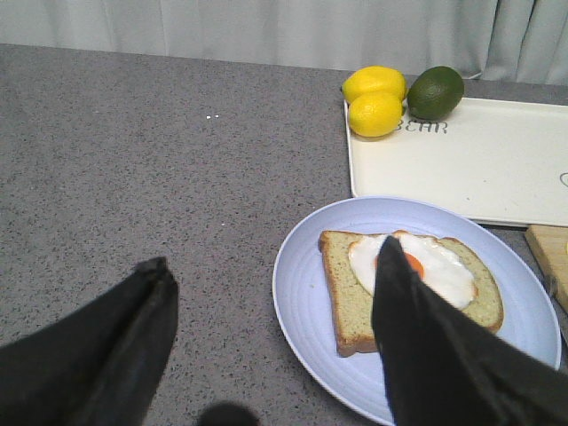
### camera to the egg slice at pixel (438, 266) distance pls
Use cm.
Approximately 36.9 centimeters.

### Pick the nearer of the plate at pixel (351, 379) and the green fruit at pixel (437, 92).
The plate.

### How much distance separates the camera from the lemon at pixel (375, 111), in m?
Approximately 0.539 meters.

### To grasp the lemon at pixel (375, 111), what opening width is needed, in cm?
Approximately 6.7 centimeters.

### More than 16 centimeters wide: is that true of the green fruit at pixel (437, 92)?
Nope.

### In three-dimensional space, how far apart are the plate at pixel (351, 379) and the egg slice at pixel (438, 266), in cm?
Approximately 12.1 centimeters.

